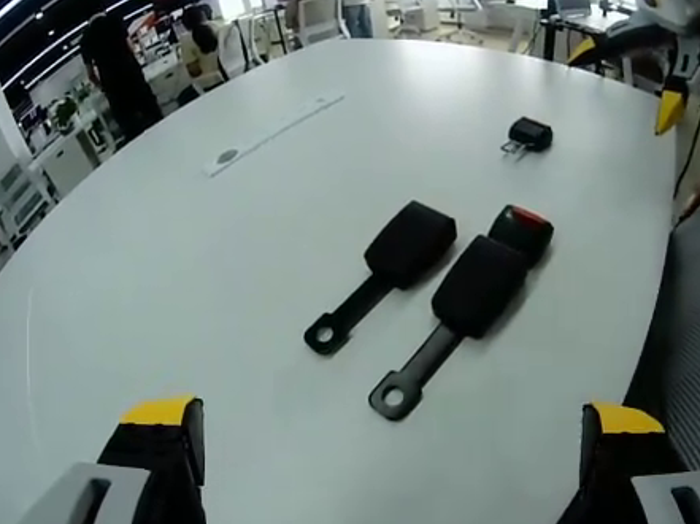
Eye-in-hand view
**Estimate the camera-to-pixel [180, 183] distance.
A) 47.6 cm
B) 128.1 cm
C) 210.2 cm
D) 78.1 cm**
A

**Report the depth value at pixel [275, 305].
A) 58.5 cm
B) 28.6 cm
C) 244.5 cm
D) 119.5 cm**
B

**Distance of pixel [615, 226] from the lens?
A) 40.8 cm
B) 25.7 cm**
B

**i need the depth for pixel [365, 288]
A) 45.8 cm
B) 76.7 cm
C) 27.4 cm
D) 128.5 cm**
C

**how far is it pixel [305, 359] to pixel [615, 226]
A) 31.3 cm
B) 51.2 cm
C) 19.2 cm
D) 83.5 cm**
A

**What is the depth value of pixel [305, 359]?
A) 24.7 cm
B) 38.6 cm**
A

